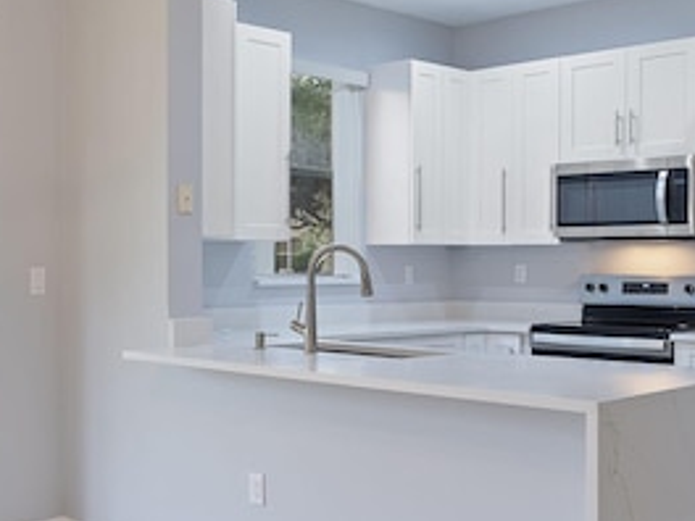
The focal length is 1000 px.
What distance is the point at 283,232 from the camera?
188 inches

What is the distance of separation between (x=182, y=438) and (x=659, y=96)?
3145mm

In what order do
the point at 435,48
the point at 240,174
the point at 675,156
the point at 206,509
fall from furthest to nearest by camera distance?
1. the point at 435,48
2. the point at 675,156
3. the point at 240,174
4. the point at 206,509

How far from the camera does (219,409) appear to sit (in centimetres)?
381

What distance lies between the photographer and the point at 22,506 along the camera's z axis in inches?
166

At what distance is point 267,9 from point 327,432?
2756 mm

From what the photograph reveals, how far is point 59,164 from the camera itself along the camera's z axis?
436 cm

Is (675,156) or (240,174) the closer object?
(240,174)

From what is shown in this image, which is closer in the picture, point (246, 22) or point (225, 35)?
point (225, 35)

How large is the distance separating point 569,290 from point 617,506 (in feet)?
11.7

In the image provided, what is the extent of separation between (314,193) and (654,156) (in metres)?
1.76

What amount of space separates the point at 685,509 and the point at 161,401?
6.32 feet

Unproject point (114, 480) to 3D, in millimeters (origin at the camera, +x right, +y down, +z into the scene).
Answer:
(-989, 939, 4185)

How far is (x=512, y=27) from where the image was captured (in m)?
6.50

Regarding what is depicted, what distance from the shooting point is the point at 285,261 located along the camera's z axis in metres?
5.53

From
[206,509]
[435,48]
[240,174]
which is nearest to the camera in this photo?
[206,509]

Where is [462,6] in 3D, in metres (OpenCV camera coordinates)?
(0.66, -1.52, 6.18)

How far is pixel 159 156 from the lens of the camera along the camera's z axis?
396cm

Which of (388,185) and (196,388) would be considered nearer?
(196,388)

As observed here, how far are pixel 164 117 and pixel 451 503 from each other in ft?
6.03

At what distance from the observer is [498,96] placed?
6124mm

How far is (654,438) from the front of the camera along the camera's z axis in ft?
9.53

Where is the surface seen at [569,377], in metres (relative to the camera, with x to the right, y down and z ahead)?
(0.63, 0.34, 3.10)
